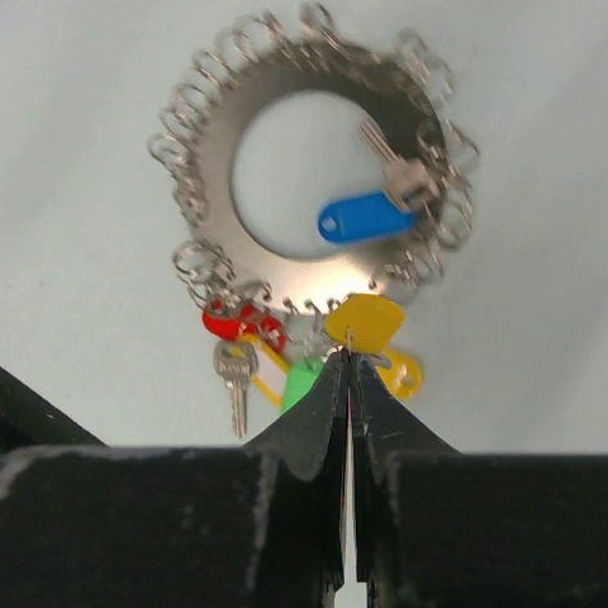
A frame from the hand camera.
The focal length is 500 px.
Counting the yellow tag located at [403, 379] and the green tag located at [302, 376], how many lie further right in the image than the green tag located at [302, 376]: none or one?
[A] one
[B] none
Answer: [A] one
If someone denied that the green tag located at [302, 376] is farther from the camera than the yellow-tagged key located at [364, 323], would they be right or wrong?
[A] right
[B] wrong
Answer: [B] wrong
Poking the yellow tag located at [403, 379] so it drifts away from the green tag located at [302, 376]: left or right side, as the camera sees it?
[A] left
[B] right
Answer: [A] left
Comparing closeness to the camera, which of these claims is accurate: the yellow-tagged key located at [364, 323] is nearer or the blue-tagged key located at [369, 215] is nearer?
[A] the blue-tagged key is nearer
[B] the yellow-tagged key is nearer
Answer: [B] the yellow-tagged key is nearer
